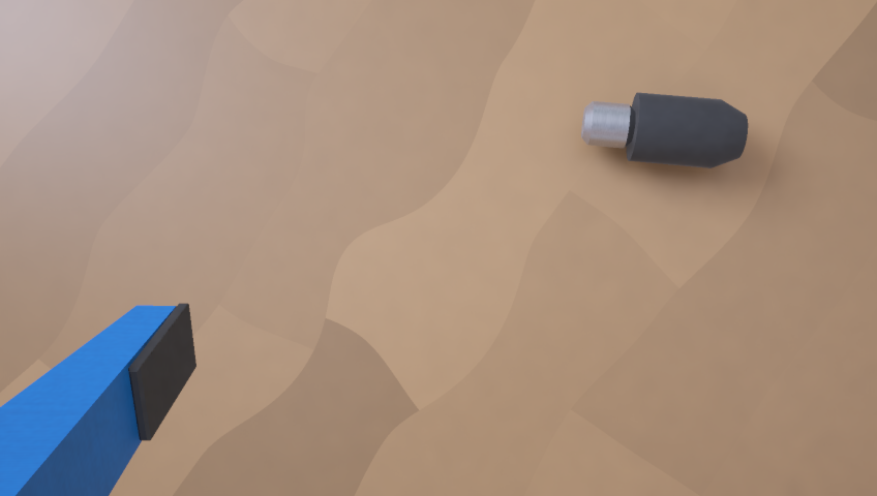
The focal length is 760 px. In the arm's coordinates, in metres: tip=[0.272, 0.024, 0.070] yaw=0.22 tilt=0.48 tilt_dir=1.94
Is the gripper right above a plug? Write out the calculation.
Plug: at (668, 129)
Where the gripper would land: (534, 333)
Offset right in the image ≈ 0.035 m
Offset up in the image ≈ 0.056 m
Image right, in the arm's axes = (cos(yaw), sin(yaw)) = (cos(0.22), sin(0.22)) = (0.976, 0.218)
Image up, in the arm's axes = (-sin(yaw), cos(yaw)) = (-0.218, 0.976)
Move = offset right · image right + offset up · image up = 0.035 · (0.976, 0.218) + 0.056 · (-0.218, 0.976) = (0.022, 0.062) m
Target = tip + move = (0.272, 0.024) + (0.022, 0.062) = (0.294, 0.086) m
Distance to move = √(0.022² + 0.062²) = 0.066 m
Lined up (within 0.02 m)? 0.066 ≥ 0.02, so no
